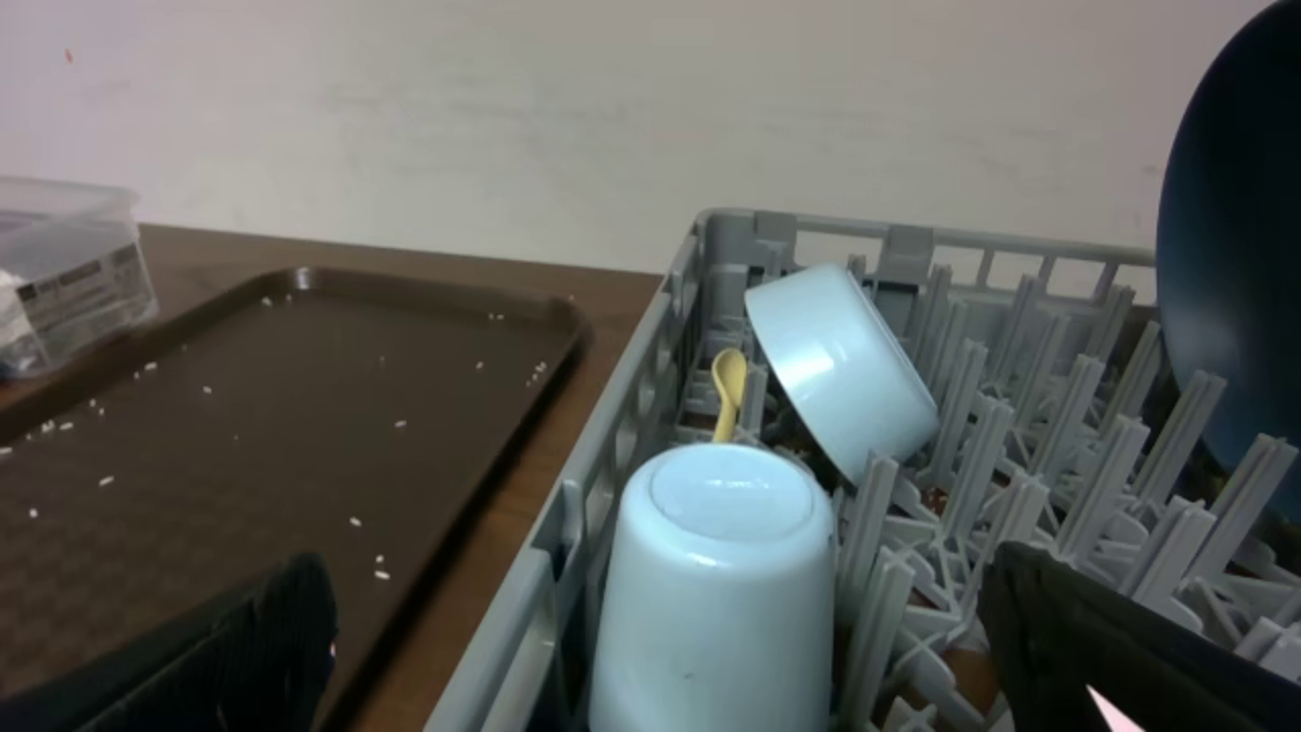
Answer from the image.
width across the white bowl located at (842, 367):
0.05 m.
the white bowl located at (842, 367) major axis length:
0.10 m.
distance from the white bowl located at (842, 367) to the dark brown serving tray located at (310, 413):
0.32 m.
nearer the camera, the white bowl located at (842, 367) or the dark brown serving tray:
The white bowl.
